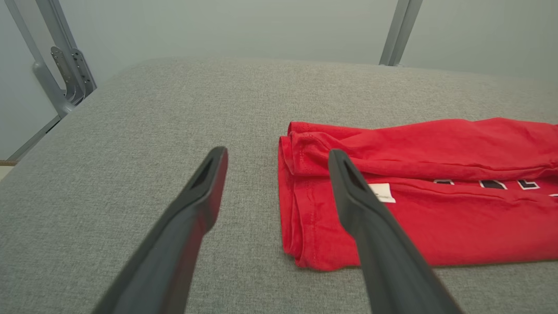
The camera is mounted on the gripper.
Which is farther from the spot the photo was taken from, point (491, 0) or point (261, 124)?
Point (491, 0).
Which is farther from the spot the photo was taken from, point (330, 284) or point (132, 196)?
Point (132, 196).
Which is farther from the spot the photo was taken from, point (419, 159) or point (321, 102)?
Point (321, 102).
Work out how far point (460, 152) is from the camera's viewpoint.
~25.1 centimetres.
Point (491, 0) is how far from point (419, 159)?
~72.2 centimetres.
